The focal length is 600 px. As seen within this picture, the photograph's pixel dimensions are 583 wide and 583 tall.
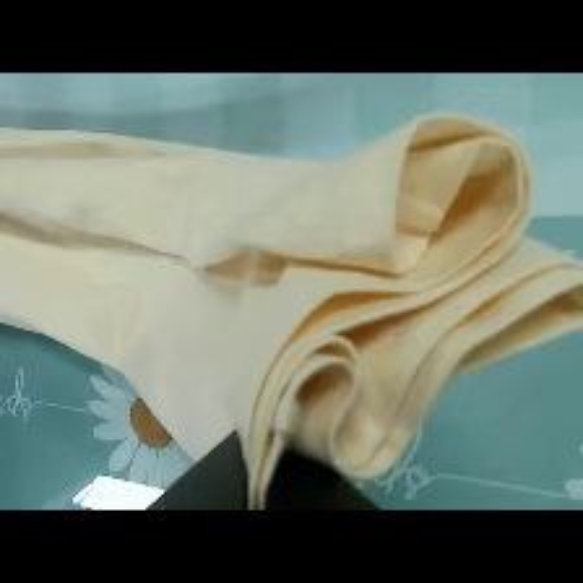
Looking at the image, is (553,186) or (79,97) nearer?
(553,186)

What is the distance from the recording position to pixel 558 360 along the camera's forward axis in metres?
0.275

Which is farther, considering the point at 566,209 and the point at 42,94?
the point at 42,94

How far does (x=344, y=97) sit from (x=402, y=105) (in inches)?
1.17

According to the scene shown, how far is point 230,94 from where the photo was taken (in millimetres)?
328

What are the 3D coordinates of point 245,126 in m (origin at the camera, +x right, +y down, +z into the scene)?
(-0.004, -0.108, 0.327)

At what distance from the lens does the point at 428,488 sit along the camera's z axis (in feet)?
1.052

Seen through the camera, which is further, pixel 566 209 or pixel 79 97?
pixel 79 97

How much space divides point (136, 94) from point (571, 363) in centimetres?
27.9

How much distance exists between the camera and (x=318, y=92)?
0.991ft

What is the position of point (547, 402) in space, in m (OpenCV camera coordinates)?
(0.139, 0.037, 0.281)

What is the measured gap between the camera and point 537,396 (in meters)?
0.283

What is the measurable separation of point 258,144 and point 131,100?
0.094 meters

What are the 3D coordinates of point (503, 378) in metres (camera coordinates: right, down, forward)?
(0.121, 0.027, 0.289)

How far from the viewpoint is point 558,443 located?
0.283 m

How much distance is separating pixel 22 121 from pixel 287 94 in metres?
0.201

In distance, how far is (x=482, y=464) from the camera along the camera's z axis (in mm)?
303

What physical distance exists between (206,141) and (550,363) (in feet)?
0.701

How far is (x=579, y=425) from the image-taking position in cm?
27.6

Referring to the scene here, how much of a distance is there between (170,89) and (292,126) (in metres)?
0.083

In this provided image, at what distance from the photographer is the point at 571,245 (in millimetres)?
258
